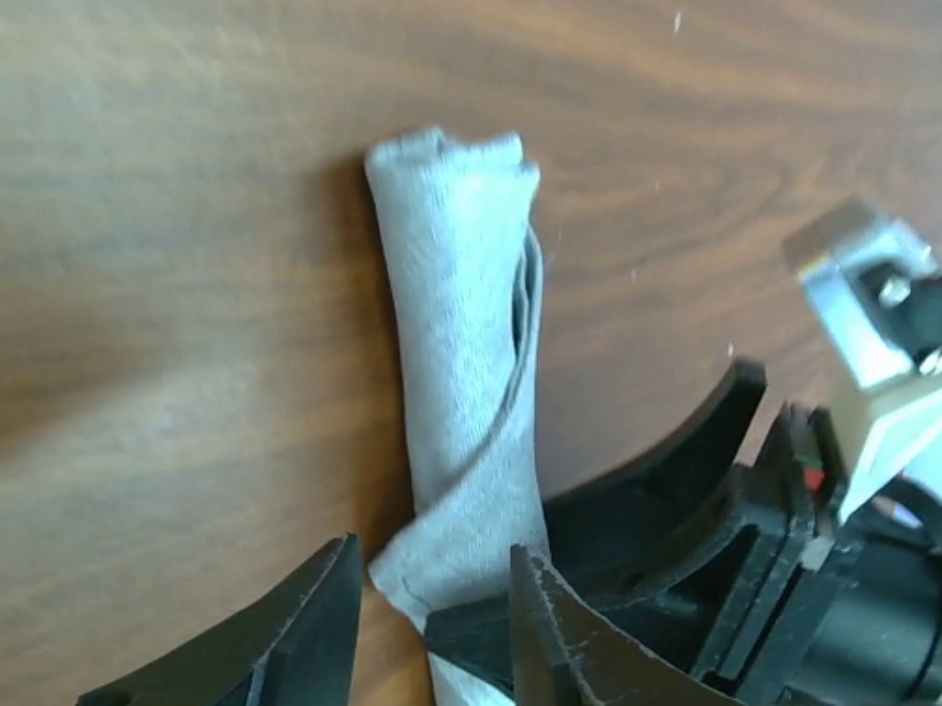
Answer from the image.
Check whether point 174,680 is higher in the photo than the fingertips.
No.
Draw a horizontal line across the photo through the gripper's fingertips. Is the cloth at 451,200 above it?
Yes.
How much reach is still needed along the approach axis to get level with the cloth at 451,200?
I'd say 9.4 centimetres.
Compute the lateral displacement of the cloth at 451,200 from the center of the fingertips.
Approximately 0.3 centimetres right.
